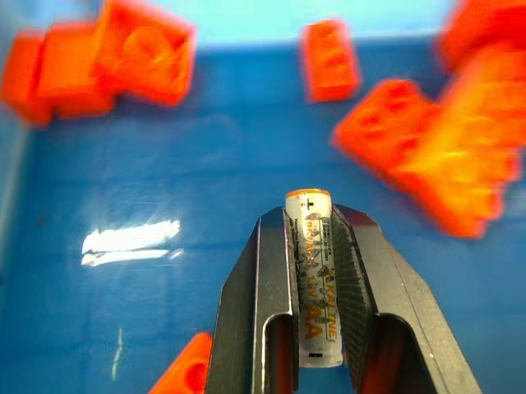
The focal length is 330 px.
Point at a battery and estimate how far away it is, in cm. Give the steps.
Pixel: (313, 270)
Endpoints: (307, 188), (320, 367)
Span in the image = √((320 − 307)² + (367 − 188)²) = 179 px
True span ≈ 4.9 cm
Depth = focal length × true span ÷ span in the image = 330 × 4.9 ÷ 179 = 9.0 cm
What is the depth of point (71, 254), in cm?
11.6
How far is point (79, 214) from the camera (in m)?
0.121
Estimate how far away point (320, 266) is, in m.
0.089
